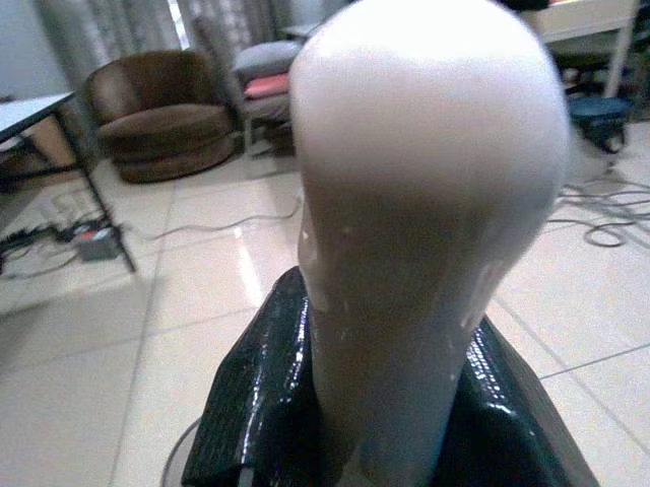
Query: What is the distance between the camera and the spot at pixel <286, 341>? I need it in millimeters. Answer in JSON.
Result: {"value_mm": 61}
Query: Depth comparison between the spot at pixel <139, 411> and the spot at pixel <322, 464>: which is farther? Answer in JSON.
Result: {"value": "spot at pixel <139, 411>"}
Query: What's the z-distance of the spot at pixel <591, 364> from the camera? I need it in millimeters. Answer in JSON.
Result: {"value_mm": 943}
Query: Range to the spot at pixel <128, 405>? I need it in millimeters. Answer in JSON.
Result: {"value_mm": 1007}
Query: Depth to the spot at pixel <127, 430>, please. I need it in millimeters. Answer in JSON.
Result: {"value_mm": 952}
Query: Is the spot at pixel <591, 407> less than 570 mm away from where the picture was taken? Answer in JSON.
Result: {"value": false}
